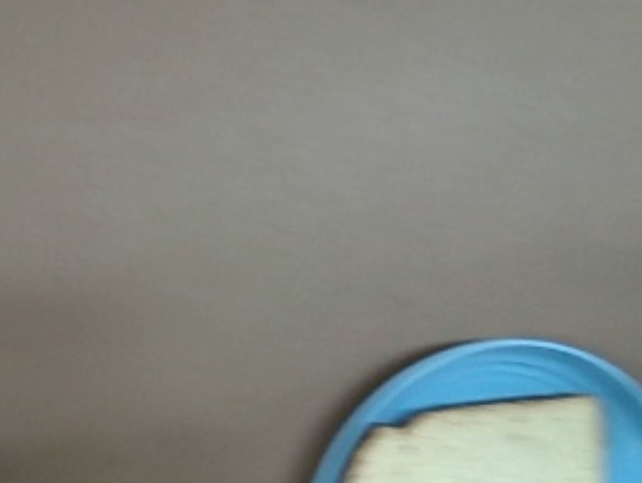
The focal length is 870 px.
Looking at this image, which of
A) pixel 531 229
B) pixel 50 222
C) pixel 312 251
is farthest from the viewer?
pixel 531 229

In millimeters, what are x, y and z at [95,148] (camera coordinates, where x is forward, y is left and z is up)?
(392, 104, 43)

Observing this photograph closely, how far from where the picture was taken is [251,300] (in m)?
0.413

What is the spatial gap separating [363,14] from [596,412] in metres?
0.228

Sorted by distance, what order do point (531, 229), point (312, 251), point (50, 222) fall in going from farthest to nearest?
point (531, 229), point (312, 251), point (50, 222)

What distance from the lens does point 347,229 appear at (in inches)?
16.69

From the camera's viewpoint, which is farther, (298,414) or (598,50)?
(598,50)

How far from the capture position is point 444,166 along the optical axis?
0.435m

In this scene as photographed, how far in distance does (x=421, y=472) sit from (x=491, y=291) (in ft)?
0.316

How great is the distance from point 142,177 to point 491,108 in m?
0.175

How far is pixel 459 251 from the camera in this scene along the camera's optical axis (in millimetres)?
439

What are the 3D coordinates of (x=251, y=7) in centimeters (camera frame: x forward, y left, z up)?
(40.8, 3.3, 10.9)

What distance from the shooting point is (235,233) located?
1.345 ft

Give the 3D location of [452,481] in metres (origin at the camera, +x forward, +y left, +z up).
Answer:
(0.422, -0.063, -0.116)

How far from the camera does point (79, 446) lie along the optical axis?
1.291 feet

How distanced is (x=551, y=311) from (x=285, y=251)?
14.1 centimetres

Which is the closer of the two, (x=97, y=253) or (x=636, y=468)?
(x=97, y=253)

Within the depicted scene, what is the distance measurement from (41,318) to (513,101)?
252mm

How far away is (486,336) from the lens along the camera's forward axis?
443 mm

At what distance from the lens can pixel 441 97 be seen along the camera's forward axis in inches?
17.10

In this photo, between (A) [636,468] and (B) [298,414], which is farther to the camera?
(A) [636,468]

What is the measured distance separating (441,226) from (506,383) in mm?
84

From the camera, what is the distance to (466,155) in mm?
438
